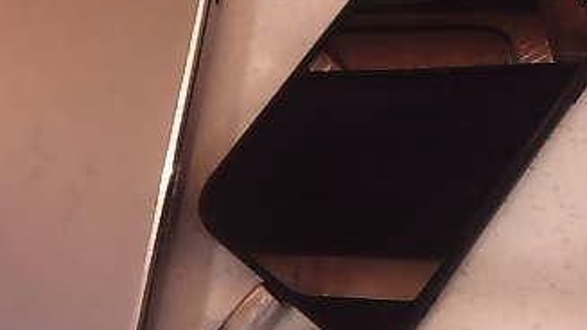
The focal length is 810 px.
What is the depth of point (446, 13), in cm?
26.7
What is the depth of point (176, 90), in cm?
26.3
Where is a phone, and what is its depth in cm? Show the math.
Position in the image: (381, 158)
Opposite edges: (339, 13), (532, 157)
Apparent size = √((532 − 339)² + (157 − 13)²) = 241 px
Actual size ≈ 8.1 cm
Depth = focal length × actual size ÷ apparent size = 810 × 8.1 ÷ 241 = 27.2 cm
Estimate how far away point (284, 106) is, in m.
0.265
